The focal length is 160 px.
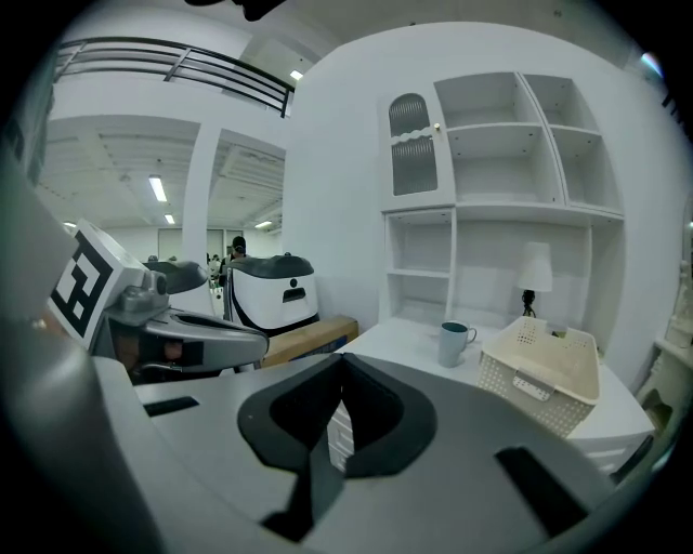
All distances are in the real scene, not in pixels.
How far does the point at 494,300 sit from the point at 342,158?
133.0 cm

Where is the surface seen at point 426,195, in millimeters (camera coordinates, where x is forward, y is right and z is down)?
(547, 297, -299)

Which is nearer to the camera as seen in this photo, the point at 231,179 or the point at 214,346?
the point at 214,346

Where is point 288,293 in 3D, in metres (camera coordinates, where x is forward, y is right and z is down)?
(0.953, -0.353, 0.116)

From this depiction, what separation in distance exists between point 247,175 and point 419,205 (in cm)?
310.0

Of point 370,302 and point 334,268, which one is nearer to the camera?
point 370,302

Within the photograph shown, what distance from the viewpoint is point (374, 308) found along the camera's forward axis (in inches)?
40.01

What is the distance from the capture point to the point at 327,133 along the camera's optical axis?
1.177 metres

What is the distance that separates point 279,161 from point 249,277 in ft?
7.177

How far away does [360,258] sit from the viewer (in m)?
1.065

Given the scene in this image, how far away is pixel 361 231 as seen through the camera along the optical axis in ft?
3.419

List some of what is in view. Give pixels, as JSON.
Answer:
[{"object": "basket", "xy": [541, 372]}]

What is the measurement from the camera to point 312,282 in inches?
43.90

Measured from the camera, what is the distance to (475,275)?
667 millimetres

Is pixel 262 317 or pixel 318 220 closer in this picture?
pixel 262 317

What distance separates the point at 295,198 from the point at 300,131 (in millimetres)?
834

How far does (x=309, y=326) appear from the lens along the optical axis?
2.970 ft

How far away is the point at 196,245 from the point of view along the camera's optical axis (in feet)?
3.715
